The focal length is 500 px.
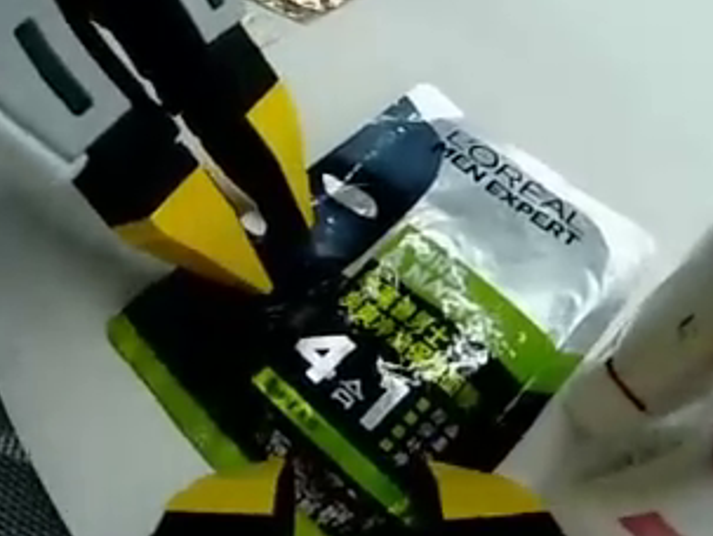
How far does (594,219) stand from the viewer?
17.2 centimetres

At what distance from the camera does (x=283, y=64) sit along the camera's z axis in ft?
0.703

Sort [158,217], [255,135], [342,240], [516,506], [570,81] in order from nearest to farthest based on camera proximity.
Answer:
1. [516,506]
2. [158,217]
3. [255,135]
4. [342,240]
5. [570,81]

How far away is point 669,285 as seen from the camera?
9.2cm

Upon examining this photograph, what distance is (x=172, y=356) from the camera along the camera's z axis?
0.139m

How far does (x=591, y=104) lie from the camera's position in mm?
210

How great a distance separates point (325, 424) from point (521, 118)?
152 millimetres

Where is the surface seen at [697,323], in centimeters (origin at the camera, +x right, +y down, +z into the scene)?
(6.5, 1.1, 7.8)

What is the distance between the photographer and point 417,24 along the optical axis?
0.778 feet

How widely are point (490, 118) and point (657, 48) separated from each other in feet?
0.531

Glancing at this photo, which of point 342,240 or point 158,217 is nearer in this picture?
point 158,217

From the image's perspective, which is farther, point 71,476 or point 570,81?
point 570,81

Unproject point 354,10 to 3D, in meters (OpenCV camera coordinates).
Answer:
(-0.002, -0.139, 0.242)

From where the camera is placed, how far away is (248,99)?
0.131 meters

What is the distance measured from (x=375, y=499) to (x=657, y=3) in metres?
0.386

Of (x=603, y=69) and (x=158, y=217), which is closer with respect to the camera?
(x=158, y=217)

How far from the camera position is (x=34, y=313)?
0.145 m

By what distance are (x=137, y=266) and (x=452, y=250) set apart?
105 millimetres

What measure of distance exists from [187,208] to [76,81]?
0.134 ft

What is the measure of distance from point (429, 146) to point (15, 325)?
0.166 m

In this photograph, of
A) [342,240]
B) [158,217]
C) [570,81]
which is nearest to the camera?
[158,217]

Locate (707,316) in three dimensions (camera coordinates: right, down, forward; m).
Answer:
(0.065, 0.010, 0.075)

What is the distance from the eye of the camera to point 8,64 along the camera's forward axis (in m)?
0.076
